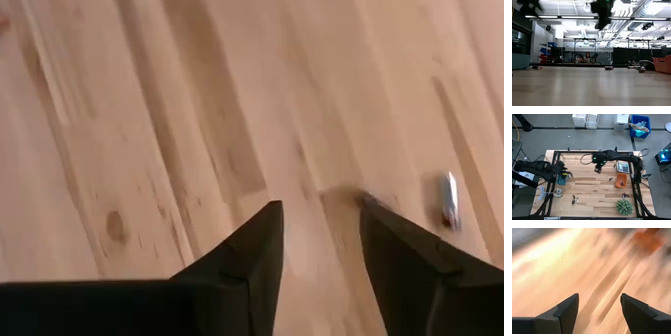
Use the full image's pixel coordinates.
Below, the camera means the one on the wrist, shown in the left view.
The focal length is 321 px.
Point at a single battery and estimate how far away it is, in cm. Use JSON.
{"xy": [449, 200], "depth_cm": 28.9}
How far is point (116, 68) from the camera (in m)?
0.310
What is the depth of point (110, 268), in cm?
30.7
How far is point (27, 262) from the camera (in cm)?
31.0
